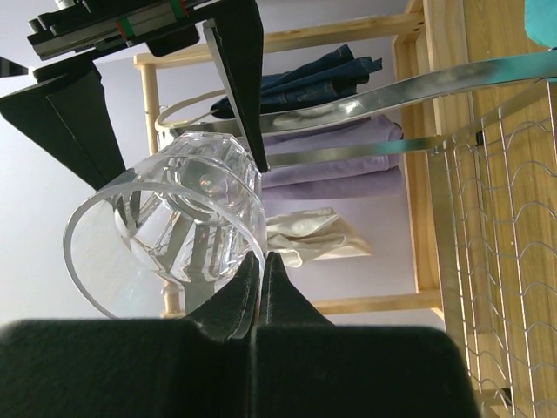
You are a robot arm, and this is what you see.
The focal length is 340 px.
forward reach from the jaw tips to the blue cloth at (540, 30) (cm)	21.4
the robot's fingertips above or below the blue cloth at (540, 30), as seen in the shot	below
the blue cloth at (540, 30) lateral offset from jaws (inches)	right 8.7
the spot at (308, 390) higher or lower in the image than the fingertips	lower
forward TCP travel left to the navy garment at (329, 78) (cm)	39.1
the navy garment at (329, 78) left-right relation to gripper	right
